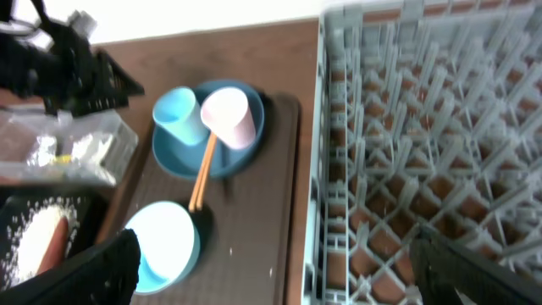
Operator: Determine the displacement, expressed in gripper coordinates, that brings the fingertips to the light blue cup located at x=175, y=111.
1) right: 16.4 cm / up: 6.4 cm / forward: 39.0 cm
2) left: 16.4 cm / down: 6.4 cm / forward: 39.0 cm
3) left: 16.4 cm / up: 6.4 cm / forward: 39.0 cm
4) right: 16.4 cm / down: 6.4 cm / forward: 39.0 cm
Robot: 2
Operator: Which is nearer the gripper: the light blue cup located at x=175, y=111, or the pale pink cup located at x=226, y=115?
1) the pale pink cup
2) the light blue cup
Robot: 1
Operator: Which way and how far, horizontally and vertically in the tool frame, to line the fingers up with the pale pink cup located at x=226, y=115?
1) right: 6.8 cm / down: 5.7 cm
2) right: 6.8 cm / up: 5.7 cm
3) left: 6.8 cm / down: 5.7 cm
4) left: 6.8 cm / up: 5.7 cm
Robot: 3
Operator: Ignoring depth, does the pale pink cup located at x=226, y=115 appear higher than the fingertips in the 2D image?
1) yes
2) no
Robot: 1
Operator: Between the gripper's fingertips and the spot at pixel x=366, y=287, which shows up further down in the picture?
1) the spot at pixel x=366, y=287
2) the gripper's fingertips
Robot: 1
